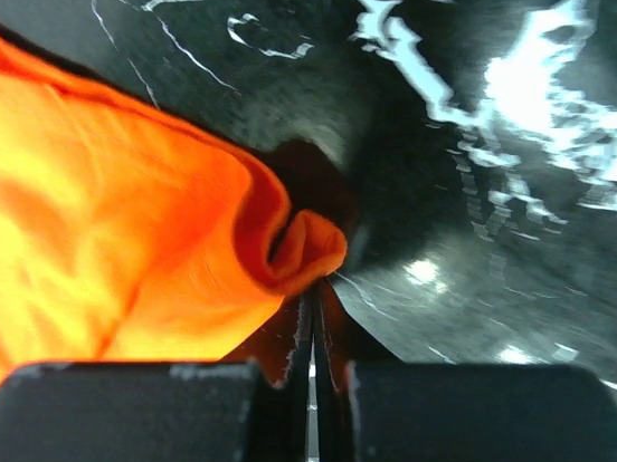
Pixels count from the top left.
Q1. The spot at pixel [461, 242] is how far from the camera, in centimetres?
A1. 13.4 cm, roughly.

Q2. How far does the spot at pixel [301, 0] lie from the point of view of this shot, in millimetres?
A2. Roughly 111 mm.

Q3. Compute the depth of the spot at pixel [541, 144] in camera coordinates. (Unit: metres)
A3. Around 0.114 m.

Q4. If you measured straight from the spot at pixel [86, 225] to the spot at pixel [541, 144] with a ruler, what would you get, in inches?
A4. Estimated: 5.9 in.

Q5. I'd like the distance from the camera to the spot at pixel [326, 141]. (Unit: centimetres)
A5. Roughly 12.8 cm.

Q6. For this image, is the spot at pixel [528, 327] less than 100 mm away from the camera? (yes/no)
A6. no

